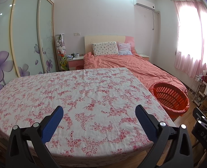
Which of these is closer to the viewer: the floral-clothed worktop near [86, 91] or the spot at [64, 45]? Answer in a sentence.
Of the floral-clothed worktop near [86, 91] and the spot at [64, 45], the camera is closer to the floral-clothed worktop near [86, 91].
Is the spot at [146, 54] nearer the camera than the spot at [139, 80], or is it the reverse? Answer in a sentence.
Between the spot at [146, 54] and the spot at [139, 80], the lens is nearest to the spot at [139, 80].
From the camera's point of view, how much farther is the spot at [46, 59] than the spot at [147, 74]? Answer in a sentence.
The depth gap between the spot at [147, 74] and the farther spot at [46, 59] is 1.2 feet.
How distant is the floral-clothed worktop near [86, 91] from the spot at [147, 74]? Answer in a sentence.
Measured in 3D, the distance from the spot at [147, 74] to the floral-clothed worktop near [86, 91] is 3.7 feet.
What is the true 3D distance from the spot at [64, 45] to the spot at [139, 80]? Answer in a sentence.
The Euclidean distance from the spot at [64, 45] to the spot at [139, 80] measures 6.6 feet.
